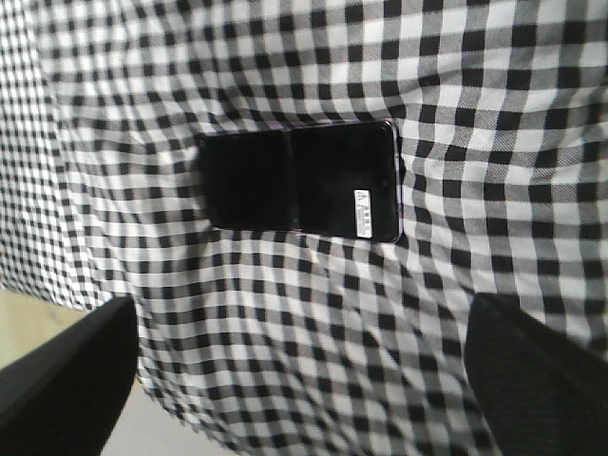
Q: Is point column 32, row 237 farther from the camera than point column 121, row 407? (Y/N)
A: Y
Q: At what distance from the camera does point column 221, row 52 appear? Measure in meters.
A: approximately 0.303 meters
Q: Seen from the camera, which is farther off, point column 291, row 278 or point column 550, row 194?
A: point column 291, row 278
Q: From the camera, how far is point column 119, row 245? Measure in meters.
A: approximately 0.389 meters
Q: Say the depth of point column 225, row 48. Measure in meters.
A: approximately 0.299 meters
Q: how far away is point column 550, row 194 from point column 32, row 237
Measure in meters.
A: approximately 0.645 meters
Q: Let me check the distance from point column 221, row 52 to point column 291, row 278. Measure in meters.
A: approximately 0.158 meters
